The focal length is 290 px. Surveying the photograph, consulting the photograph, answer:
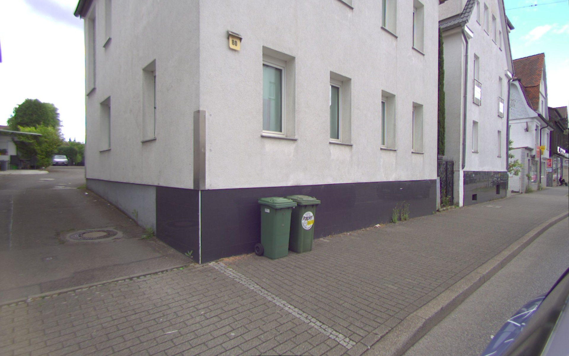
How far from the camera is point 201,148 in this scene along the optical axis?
171 inches

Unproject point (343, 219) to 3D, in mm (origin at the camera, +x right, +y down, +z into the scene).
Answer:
(1406, 954, 6541)

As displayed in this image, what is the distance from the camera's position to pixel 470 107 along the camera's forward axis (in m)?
12.7

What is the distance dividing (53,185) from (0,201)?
536cm

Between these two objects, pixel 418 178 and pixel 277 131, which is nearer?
pixel 277 131

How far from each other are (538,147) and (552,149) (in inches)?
375

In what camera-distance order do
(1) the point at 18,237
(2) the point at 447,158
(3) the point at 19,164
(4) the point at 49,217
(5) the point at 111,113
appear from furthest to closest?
(3) the point at 19,164 > (2) the point at 447,158 > (5) the point at 111,113 > (4) the point at 49,217 > (1) the point at 18,237

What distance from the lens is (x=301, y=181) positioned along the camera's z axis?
224 inches

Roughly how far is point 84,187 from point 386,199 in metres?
11.7

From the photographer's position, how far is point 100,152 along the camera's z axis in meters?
9.31

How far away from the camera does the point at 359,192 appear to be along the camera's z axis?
694cm

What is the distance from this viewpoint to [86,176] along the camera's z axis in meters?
11.2

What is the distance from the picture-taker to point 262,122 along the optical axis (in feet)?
17.0

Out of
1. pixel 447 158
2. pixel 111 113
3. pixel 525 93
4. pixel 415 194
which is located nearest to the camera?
pixel 111 113

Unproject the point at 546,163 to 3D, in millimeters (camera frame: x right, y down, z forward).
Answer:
(26968, -1059, 29844)

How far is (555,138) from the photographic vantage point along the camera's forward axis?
35.1 m

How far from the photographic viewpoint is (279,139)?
5.32 metres

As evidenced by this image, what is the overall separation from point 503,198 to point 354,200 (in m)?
14.0

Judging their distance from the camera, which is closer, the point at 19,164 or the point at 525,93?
the point at 19,164

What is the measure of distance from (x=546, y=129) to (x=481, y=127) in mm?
22601

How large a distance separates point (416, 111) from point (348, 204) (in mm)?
4861

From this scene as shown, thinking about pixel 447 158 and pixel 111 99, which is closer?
pixel 111 99

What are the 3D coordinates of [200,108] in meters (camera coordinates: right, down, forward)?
(-1.16, -0.93, 4.28)
